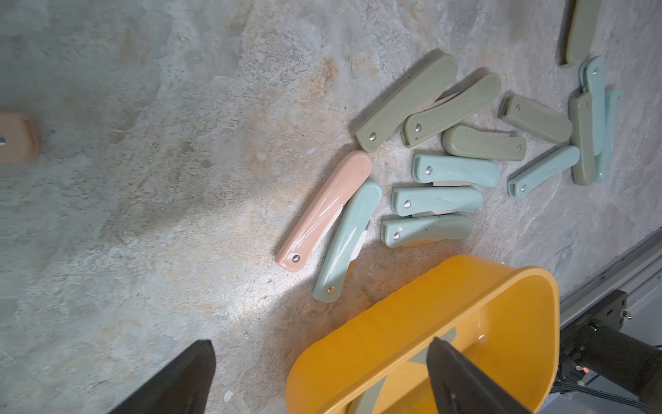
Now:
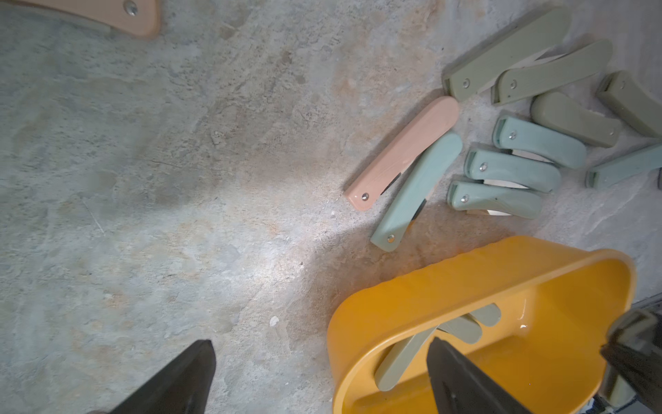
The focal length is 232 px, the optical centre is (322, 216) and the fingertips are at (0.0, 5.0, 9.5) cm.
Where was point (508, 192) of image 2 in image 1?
[437, 220]
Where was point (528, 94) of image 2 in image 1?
[434, 132]
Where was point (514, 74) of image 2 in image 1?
[417, 118]
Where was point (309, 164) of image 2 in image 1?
[233, 239]
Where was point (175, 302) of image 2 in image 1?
[112, 407]
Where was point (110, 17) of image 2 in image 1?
out of view
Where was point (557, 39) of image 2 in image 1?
[450, 80]
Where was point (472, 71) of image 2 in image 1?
[376, 124]
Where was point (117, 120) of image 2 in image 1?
[7, 245]
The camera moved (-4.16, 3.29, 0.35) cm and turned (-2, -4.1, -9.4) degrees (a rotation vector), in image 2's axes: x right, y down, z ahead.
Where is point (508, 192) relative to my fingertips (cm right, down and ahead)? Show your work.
In image 1: (437, 220)
Lens distortion: small
With the camera's turn undone = (437, 220) rotated by (2, 4.1, 9.4) degrees = (457, 233)
Parallax in x = 457 - 508 = -51 px
Pixels from centre = 457 - 322 = 135 px
Depth = (focal length * move right - pixels from centre * move ahead) / parallax = (232 * (-4.16) - 135 * 0.35) / (-51) = (-965.12 - 47.25) / (-51) = -1012.37 / (-51) = 19.9 cm
Right of the camera ~ 16.1 cm
Down from the camera ~ -1.9 cm
Offset = (right, down, depth) - fingertips = (16.1, -1.9, 19.9) - (0.0, 5.0, 9.5) = (16.1, -6.9, 10.4) cm
Between the fingers? no
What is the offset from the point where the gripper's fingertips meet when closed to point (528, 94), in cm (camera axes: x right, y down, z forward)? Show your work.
In image 1: (434, 132)
Lens distortion: small
With the camera's turn undone = (434, 132) rotated by (2, 4.1, 9.4) degrees = (471, 141)
Parallax in x = 471 - 528 = -57 px
Pixels from centre = 471 - 322 = 149 px
Depth = (focal length * move right - pixels from centre * move ahead) / parallax = (232 * (-4.16) - 149 * 0.35) / (-57) = (-965.12 - 52.15) / (-57) = -1017.27 / (-57) = 17.8 cm
Right of the camera ~ 15.8 cm
Down from the camera ~ -8.8 cm
Offset = (right, down, depth) - fingertips = (15.8, -8.8, 17.8) - (0.0, 5.0, 9.5) = (15.8, -13.8, 8.3) cm
Between the fingers? no
